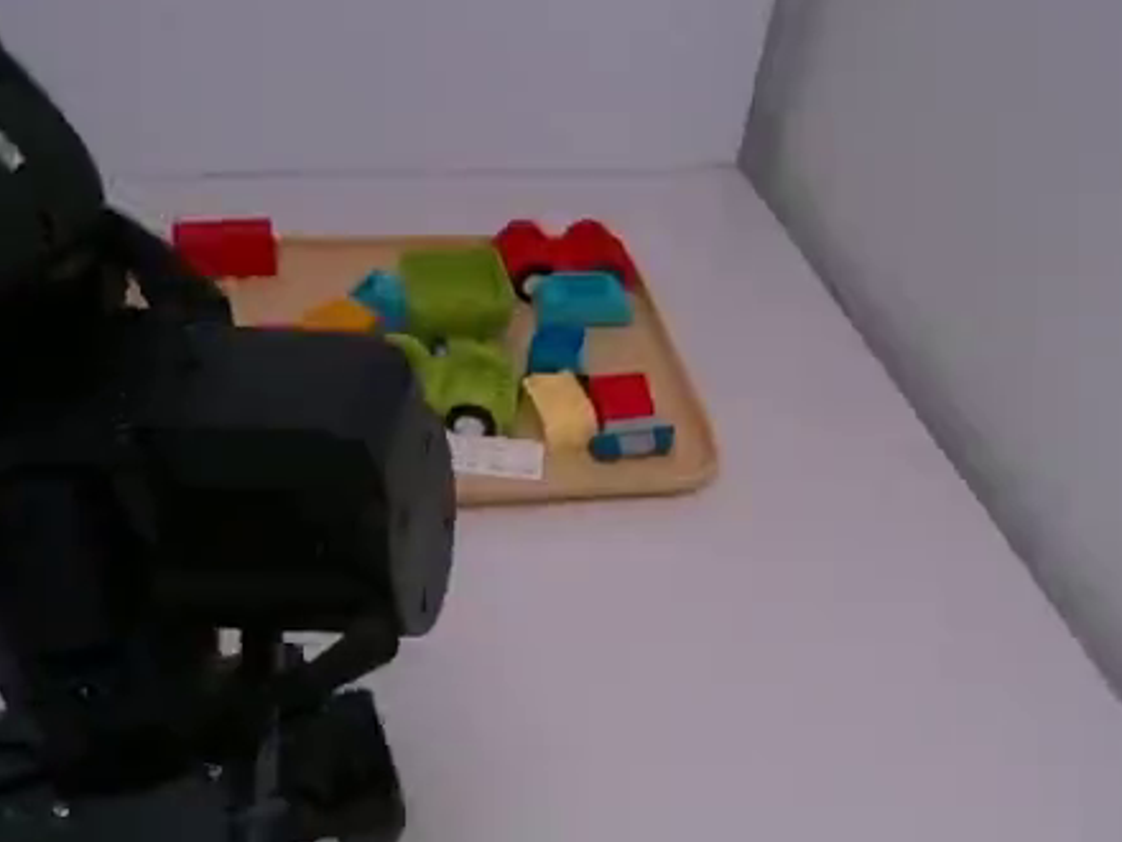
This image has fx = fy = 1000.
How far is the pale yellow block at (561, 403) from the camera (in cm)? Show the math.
Physical span: about 4.7 cm
Endpoints: (551, 376), (578, 448)
Span in the image = sqrt((578 - 551)^2 + (448 - 376)^2) = 77 px
Depth = focal length * physical span / span in the image = 1000 * 4.7 / 77 = 61.0 cm
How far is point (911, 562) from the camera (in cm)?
54.6
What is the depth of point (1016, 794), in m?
0.450
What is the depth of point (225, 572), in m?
0.223
